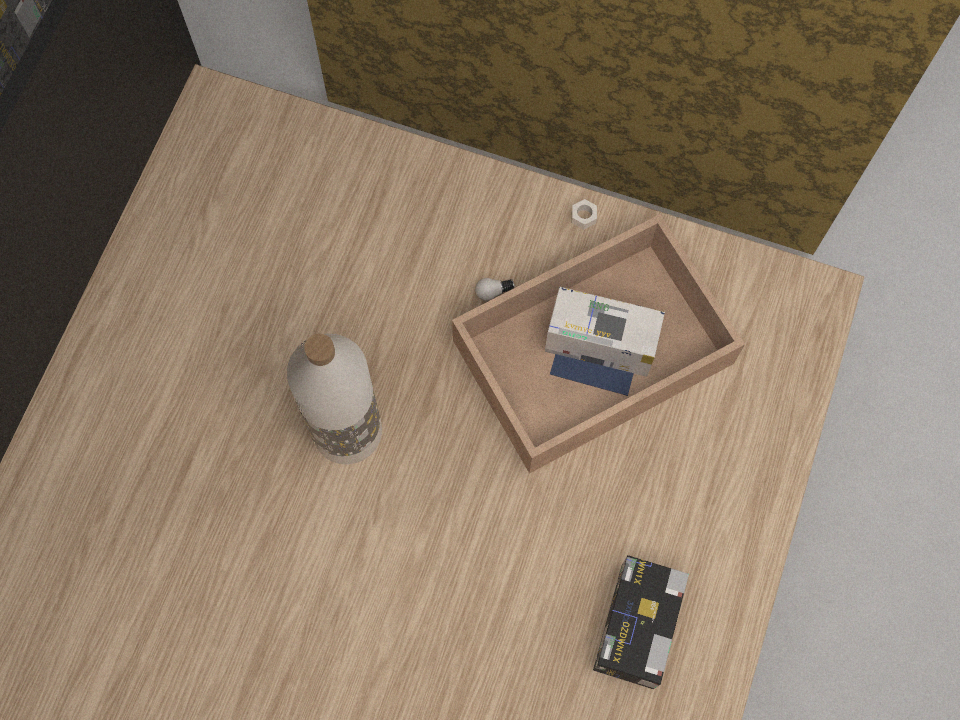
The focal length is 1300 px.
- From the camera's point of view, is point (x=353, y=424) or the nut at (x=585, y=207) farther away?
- the nut at (x=585, y=207)
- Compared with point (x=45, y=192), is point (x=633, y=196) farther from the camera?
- yes
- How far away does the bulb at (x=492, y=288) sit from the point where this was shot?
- roughly 5.5 ft
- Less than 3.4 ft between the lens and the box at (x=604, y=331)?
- no
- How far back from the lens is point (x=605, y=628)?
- roughly 5.0 ft
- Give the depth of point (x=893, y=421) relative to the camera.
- roughly 7.7 ft
